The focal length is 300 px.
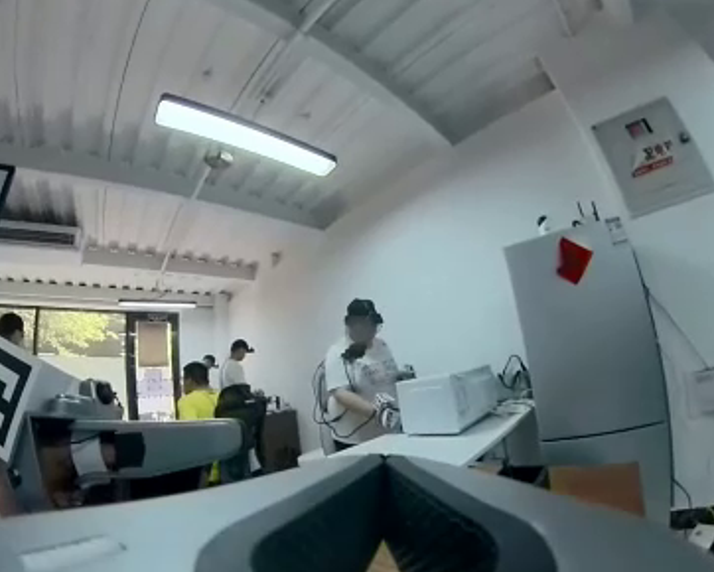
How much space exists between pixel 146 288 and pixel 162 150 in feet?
11.258

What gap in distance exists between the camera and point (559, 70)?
1419 millimetres

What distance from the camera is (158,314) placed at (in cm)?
489.6

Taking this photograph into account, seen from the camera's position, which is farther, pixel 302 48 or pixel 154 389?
pixel 154 389

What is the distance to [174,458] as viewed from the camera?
15.0 cm

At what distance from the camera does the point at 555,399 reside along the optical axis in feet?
3.166

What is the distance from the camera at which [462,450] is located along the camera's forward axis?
87.8cm

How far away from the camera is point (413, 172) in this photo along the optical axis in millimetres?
2495

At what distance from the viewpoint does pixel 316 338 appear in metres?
3.227

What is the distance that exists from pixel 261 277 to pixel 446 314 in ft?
10.264

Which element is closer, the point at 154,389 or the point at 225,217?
the point at 225,217

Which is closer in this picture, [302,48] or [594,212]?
[594,212]

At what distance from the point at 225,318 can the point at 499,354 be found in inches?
193.06

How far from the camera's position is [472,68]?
172.7cm

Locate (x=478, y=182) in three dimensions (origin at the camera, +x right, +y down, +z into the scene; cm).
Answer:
(87.2, -77.0, 201.7)

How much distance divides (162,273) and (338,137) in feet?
9.445

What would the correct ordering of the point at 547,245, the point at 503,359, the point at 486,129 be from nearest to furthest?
the point at 547,245 < the point at 503,359 < the point at 486,129

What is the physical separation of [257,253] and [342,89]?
9.001 feet

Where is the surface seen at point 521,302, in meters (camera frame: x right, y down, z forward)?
(0.675, 0.064, 1.111)

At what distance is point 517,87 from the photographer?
1840 mm

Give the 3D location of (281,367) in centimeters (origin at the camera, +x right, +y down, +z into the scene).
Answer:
(-99.5, 104.9, 374.4)

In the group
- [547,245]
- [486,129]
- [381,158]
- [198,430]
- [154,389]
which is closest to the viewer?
[198,430]

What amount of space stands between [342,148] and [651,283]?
7.738 feet
